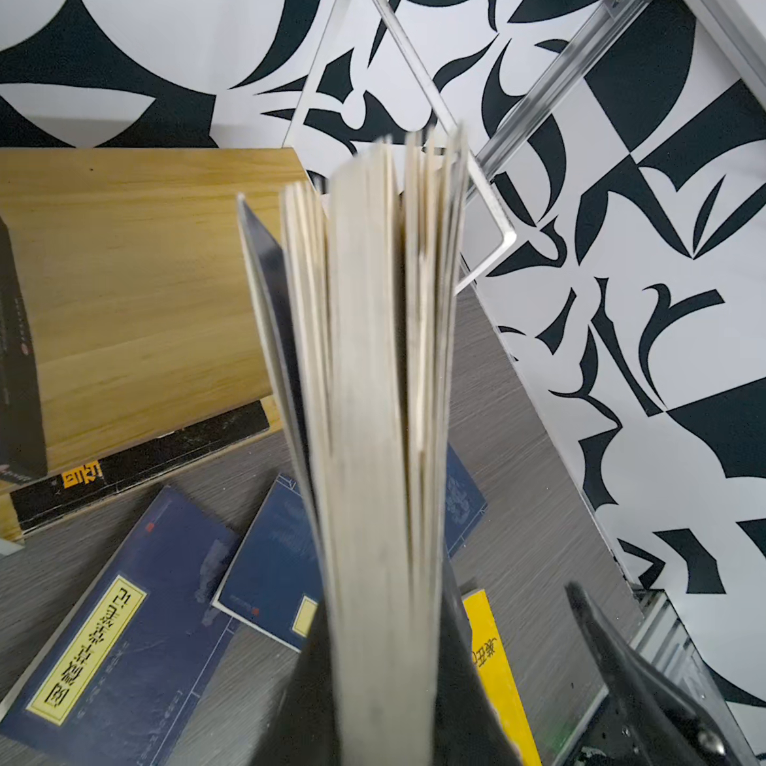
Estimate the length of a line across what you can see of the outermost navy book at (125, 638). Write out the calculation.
True size ≈ 12.8 cm
Edges: (78, 603), (200, 695)
Apparent size = √((200 - 78)² + (695 - 603)²) = 153 px
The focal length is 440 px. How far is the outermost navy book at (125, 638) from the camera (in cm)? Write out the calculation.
Depth = focal length · true size / apparent size = 440 · 12.8 / 153 = 36.8 cm
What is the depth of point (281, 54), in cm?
43.2
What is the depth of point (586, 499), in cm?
78.5
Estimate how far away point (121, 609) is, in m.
0.37
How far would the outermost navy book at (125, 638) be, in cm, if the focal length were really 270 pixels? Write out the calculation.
Depth = focal length · true size / apparent size = 270 · 12.8 / 153 = 22.6 cm
